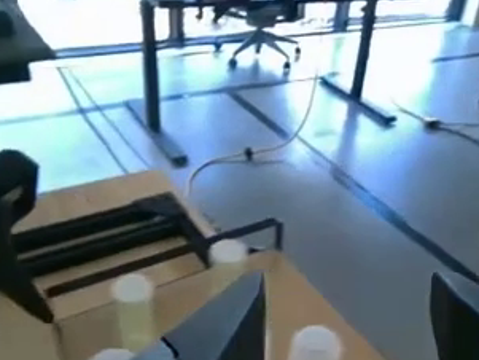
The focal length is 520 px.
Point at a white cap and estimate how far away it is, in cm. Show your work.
Position in the image: (132, 290)
Edge pixels: (112, 289), (153, 289)
Apparent size = 153 - 112 = 41 px
Physical size ≈ 2.7 cm
Distance = focal length × physical size / apparent size = 520 × 2.7 / 41 = 34.2 cm
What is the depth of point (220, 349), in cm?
7.0
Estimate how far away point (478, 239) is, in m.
2.328
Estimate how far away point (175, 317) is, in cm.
40.4
